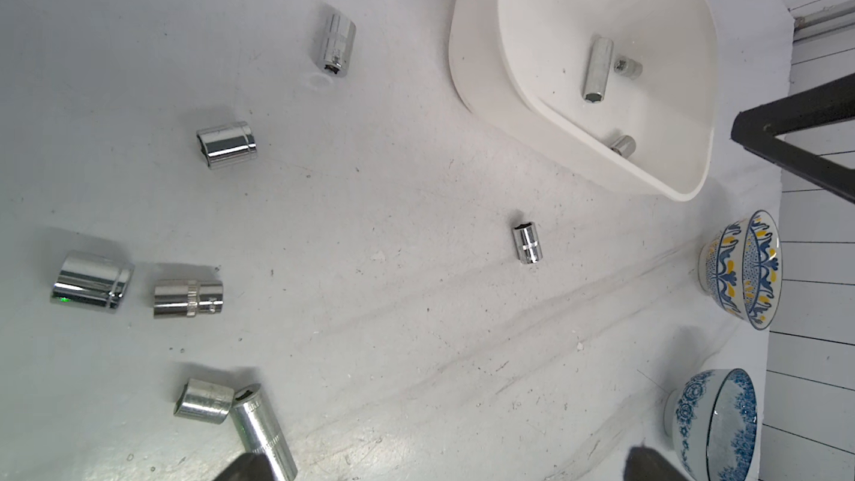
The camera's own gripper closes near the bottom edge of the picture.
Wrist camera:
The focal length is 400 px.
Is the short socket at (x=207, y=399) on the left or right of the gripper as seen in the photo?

left

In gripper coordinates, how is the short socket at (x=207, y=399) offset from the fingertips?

left 0.100 m, down 0.055 m and forward 0.068 m

